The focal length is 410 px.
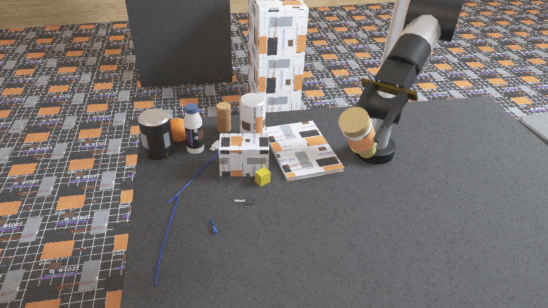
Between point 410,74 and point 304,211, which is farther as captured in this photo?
point 304,211

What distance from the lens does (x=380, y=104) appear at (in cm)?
93.9

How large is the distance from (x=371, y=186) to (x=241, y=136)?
0.327 metres

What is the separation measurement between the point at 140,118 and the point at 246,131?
0.259 metres

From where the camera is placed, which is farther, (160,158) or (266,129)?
(266,129)

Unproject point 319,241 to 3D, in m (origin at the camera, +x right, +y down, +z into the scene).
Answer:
(0.092, 0.176, 0.824)

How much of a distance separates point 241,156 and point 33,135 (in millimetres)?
1712

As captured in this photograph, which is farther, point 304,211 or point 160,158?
point 160,158

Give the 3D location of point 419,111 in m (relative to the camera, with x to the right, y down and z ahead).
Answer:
(0.442, -0.129, 1.236)

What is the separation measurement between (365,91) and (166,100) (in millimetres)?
1968

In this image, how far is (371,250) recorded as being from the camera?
0.809 metres

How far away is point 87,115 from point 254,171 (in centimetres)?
171.1

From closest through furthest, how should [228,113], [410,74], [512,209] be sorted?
[410,74], [512,209], [228,113]

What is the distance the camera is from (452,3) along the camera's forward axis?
0.692 metres

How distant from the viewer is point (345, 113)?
2.127 ft

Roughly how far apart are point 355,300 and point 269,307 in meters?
0.152

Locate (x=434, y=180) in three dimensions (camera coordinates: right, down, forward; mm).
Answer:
(388, 64, 985)

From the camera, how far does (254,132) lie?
1045 millimetres

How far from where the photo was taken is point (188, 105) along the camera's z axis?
0.978 metres

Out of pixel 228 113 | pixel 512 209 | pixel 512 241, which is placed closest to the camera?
pixel 512 241

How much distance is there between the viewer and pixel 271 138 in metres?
1.079

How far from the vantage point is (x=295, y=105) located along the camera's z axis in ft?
7.328

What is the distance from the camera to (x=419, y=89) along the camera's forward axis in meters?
2.705
